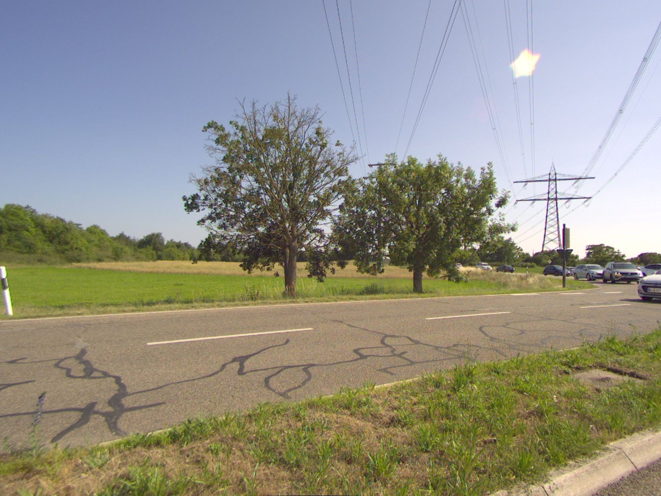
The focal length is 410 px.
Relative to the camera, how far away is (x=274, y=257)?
54.9 feet

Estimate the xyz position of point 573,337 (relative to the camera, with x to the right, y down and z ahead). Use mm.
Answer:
(4223, 1496, 7210)

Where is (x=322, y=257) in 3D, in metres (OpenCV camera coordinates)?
(-0.31, 0.34, 15.39)

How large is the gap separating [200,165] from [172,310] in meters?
5.16

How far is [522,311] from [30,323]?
10.9 meters

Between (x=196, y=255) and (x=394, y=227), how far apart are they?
892cm

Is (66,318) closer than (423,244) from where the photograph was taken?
Yes

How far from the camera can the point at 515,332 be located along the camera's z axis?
764 cm

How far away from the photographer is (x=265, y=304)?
416 inches

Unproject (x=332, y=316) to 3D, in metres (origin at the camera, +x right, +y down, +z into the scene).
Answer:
(0.04, 1.46, 8.98)

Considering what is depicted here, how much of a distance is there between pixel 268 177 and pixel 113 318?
6936mm

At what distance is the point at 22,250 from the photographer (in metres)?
62.6

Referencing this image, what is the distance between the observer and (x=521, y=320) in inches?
358

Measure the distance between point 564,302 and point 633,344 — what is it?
23.9ft

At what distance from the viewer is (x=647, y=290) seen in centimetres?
1557

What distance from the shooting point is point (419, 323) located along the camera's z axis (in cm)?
844

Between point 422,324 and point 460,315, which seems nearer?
point 422,324

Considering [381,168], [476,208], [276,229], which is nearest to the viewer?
[276,229]

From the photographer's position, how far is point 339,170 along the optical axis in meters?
16.3

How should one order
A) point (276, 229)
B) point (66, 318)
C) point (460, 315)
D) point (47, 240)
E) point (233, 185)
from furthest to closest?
point (47, 240) → point (233, 185) → point (276, 229) → point (460, 315) → point (66, 318)

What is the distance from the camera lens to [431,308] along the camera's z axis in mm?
10495

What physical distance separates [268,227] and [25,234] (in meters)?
69.9

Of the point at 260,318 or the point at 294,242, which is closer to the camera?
the point at 260,318
